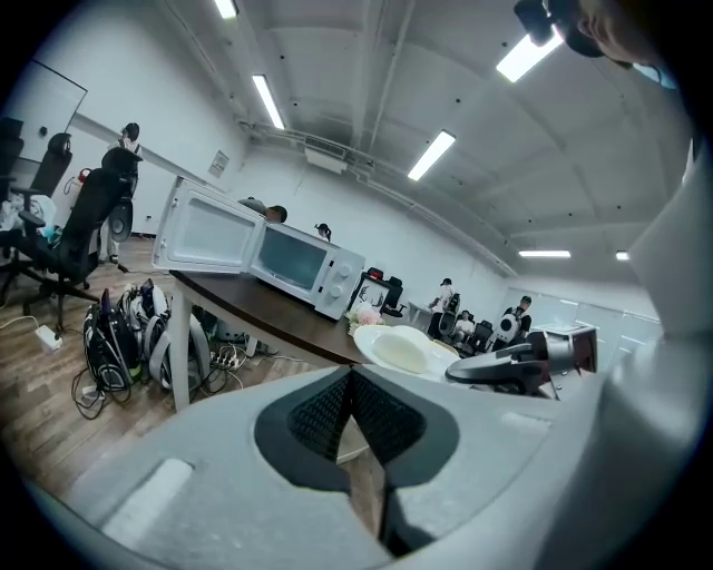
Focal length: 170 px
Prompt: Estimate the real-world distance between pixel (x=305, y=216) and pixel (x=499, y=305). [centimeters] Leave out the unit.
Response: 594.9

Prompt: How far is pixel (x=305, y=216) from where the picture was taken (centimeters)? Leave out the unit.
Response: 373.0

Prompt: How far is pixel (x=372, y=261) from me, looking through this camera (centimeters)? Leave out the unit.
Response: 385.9

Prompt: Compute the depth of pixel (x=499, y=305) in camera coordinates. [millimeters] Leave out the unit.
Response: 4119

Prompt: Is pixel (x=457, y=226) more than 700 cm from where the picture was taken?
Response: no

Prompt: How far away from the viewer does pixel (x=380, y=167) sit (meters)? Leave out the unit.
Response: 3.234

